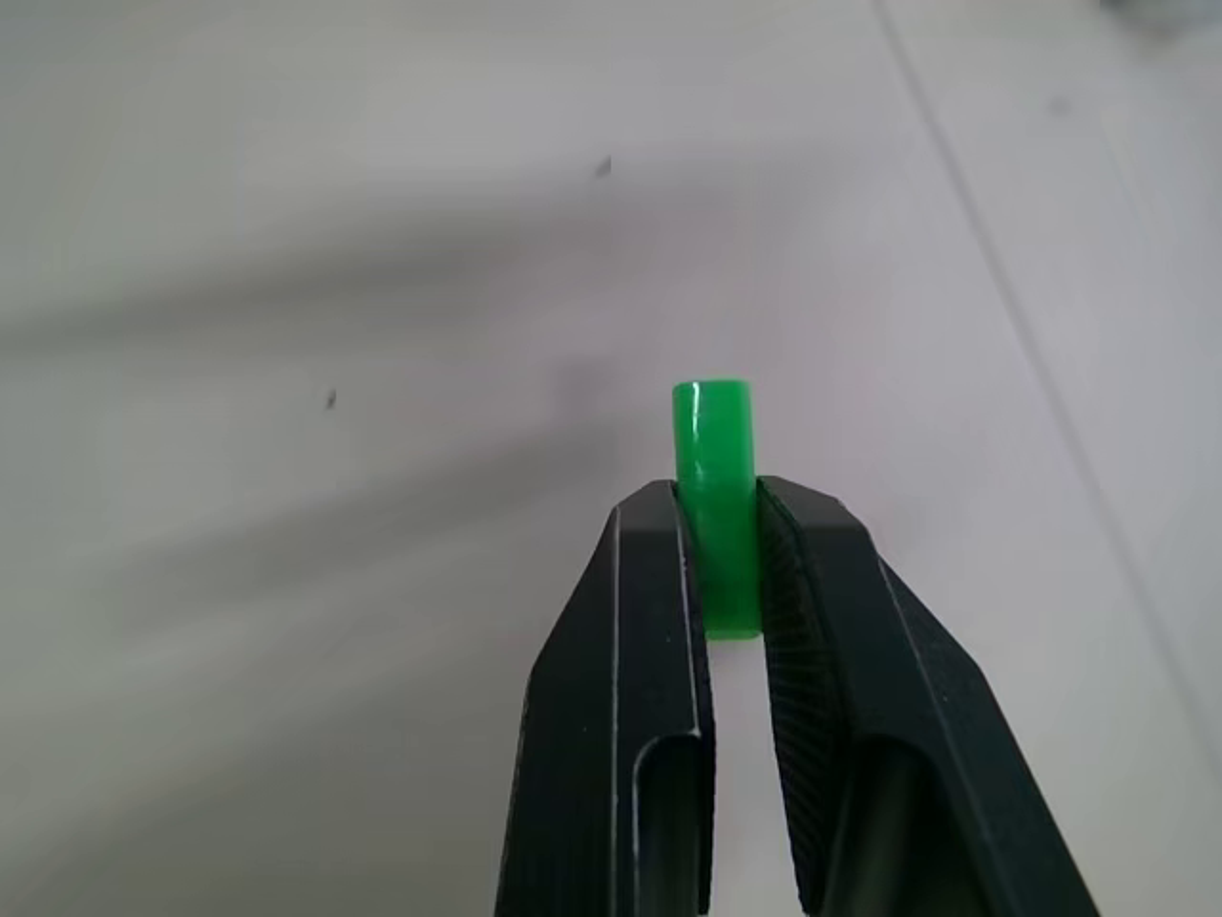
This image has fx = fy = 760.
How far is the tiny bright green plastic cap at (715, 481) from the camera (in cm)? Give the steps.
True size ≈ 3.4 cm
Opposite edges: (711, 380), (722, 638)
Apparent size = √((722 − 711)² + (638 − 380)²) = 258 px
Distance = focal length × true size / apparent size = 760 × 3.4 / 258 = 10.0 cm
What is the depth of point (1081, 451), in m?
0.224
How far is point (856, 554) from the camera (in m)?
0.074
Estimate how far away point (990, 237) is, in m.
0.234
